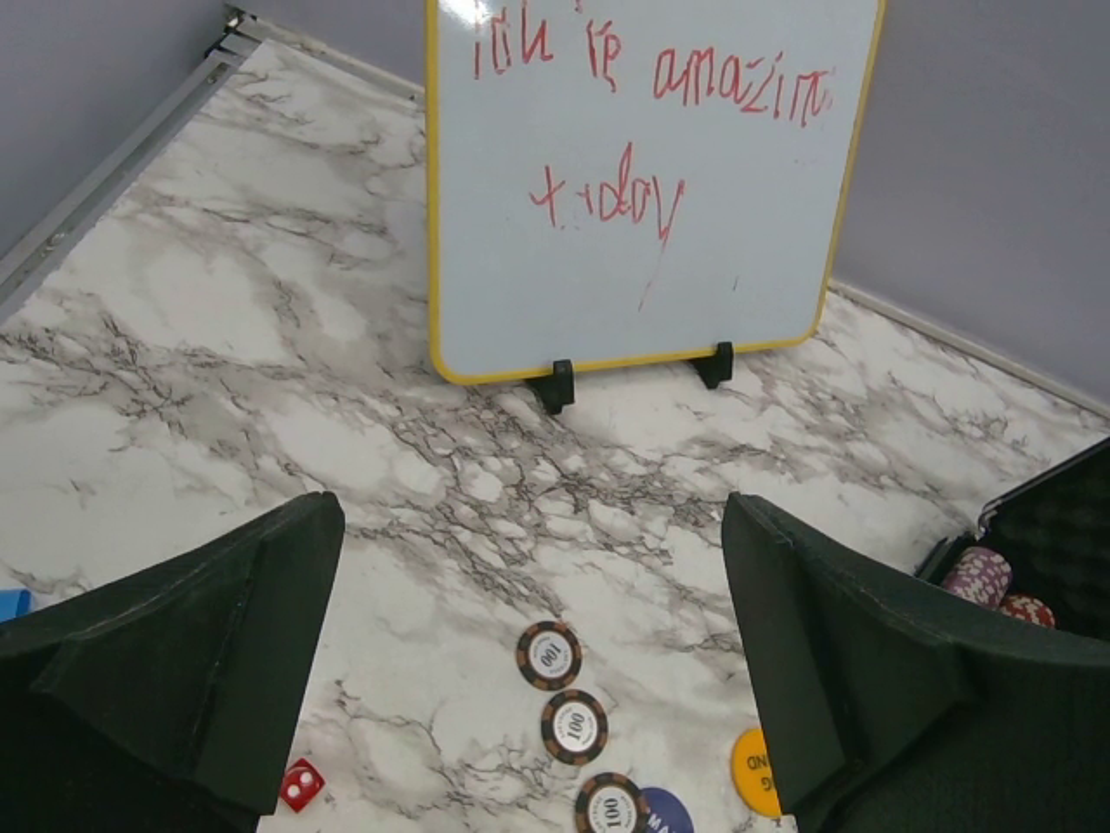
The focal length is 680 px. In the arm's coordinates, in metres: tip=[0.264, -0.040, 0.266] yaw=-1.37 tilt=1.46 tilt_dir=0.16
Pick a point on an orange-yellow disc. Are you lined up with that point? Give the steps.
Orange-yellow disc: at (753, 780)
Spot straight below the gripper: (374, 717)
Offset right in the image ≈ 0.226 m
Offset up in the image ≈ -0.022 m
Image right, in the arm's axes = (cos(yaw), sin(yaw)) = (cos(-1.37), sin(-1.37)) = (0.199, -0.980)
Image up, in the arm's axes = (-sin(yaw), cos(yaw)) = (0.980, 0.199)
Move = offset right × image right + offset up × image up = 0.226 × (0.199, -0.980) + (-0.022) × (0.980, 0.199) = (0.023, -0.226) m
New position = tip + move = (0.264, -0.040) + (0.023, -0.226) = (0.287, -0.266) m
Length of the move = √(0.023² + (-0.226)²) = 0.227 m
Lined up (within 0.02 m)? 0.227 ≥ 0.02, so no
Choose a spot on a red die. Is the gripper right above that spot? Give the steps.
Red die: at (302, 781)
Spot straight below the gripper: (374, 717)
Offset right in the image ≈ -0.030 m
Offset up in the image ≈ -0.032 m
Image right, in the arm's axes = (cos(yaw), sin(yaw)) = (cos(-1.37), sin(-1.37)) = (0.199, -0.980)
Image up, in the arm's axes = (-sin(yaw), cos(yaw)) = (0.980, 0.199)
Move = offset right × image right + offset up × image up = -0.030 × (0.199, -0.980) + (-0.032) × (0.980, 0.199) = (-0.037, 0.023) m
New position = tip + move = (0.264, -0.040) + (-0.037, 0.023) = (0.227, -0.017) m
Length of the move = √((-0.037)² + 0.023²) = 0.044 m
Lined up (within 0.02 m)? 0.044 ≥ 0.02, so no
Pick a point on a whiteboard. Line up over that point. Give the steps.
Whiteboard: at (642, 160)
Spot straight below the gripper: (374, 717)
Offset right in the image ≈ 0.108 m
Offset up in the image ≈ 0.328 m
Image right, in the arm's axes = (cos(yaw), sin(yaw)) = (cos(-1.37), sin(-1.37)) = (0.199, -0.980)
Image up, in the arm's axes = (-sin(yaw), cos(yaw)) = (0.980, 0.199)
Move = offset right × image right + offset up × image up = 0.108 × (0.199, -0.980) + 0.328 × (0.980, 0.199) = (0.343, -0.041) m
New position = tip + move = (0.264, -0.040) + (0.343, -0.041) = (0.607, -0.081) m
Length of the move = √(0.343² + (-0.041)²) = 0.345 m
Lined up before moving (within 0.02 m)? 0.345 ≥ 0.02, so no
